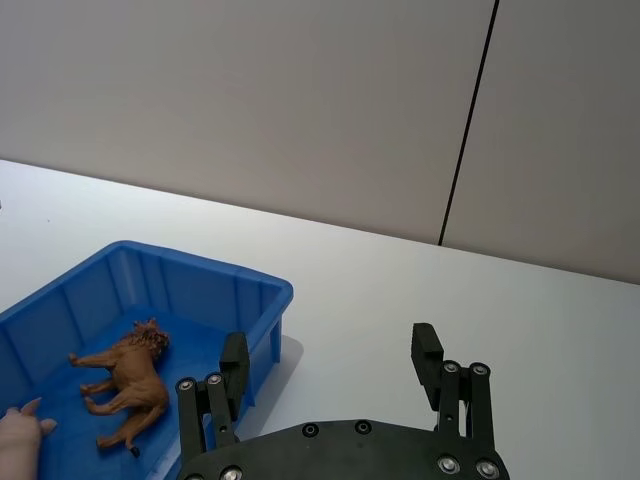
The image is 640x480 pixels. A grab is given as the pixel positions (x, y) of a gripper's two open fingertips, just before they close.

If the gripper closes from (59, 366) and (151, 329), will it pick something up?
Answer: No

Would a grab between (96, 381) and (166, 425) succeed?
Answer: No

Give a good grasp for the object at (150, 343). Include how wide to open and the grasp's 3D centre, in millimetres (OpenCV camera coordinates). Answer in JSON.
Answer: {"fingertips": [[73, 420], [174, 373]], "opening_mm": 72, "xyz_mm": [-144, 117, 294]}

